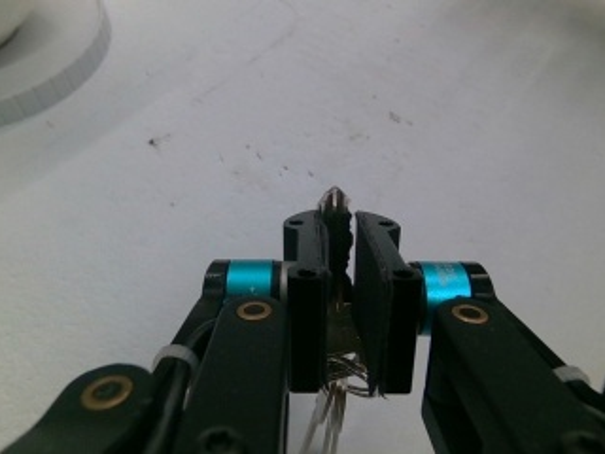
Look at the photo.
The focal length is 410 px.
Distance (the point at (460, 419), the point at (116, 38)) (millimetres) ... 293
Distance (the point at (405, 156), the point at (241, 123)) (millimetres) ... 99
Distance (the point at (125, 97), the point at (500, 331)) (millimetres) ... 240
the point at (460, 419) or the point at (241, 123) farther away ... point at (241, 123)
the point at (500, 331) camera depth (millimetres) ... 66
